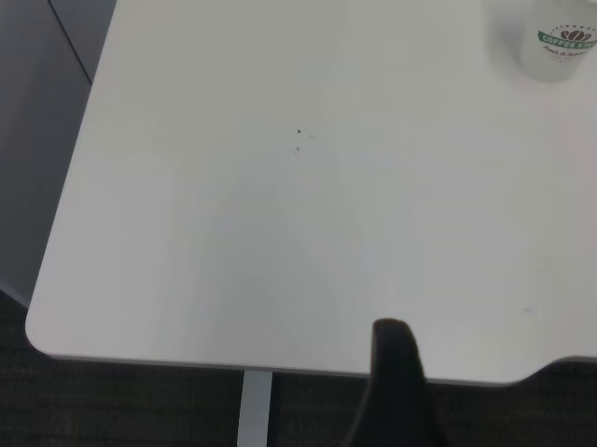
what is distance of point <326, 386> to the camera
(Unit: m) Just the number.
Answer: 1.260
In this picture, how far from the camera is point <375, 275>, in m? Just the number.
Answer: 0.500
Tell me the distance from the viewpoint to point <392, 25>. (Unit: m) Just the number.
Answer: 0.630
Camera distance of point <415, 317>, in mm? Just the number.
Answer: 482
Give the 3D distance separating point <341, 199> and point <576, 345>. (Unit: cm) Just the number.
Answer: 23.2
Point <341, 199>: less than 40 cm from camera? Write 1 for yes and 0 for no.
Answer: 0
